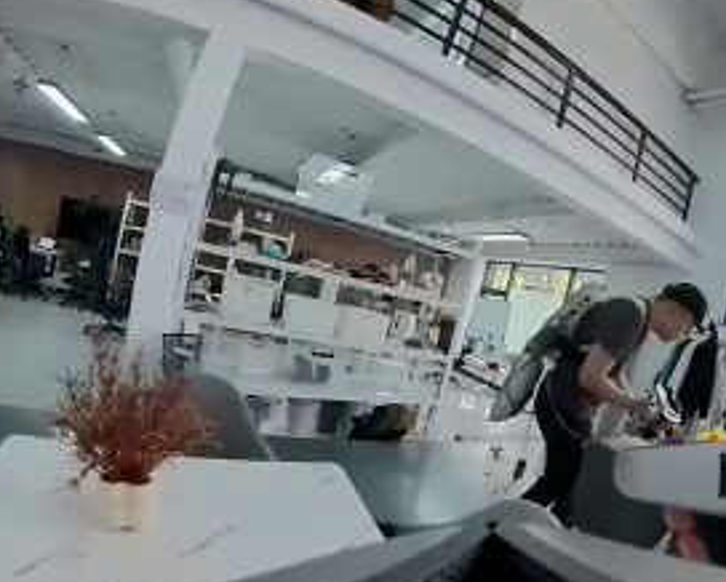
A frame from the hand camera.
Prompt: I'd like the distance from the camera to the point at [455, 17]. A rough figure will do.
Response: 3.0 meters

Prompt: Taking 5 meters as the threshold, is the point at [209, 28] beyond it from the camera?
Response: Nope

Prompt: Has the point at [505, 22] got more than 4.1 meters of space between it and the camera?
Response: Nope

Prompt: Find the real distance, not the image one, between the point at [505, 22] and the point at [684, 489]. A rough figure will do.
Response: 3.9 meters

Prompt: Can you tell if the point at [617, 196] is more than 2 meters away from the camera?
Response: Yep

Prompt: Taking depth into account, what's the distance between the point at [209, 28] and the point at [332, 185]? A rough figure will do.
Response: 1.2 meters

Prompt: In the actual world, the point at [396, 353] is how far from the point at [455, 17]? A rough figure will do.
Response: 2.8 meters

Prompt: how far away is the point at [332, 185] from the camera in this shot
A rough figure will do.
Response: 2.8 meters

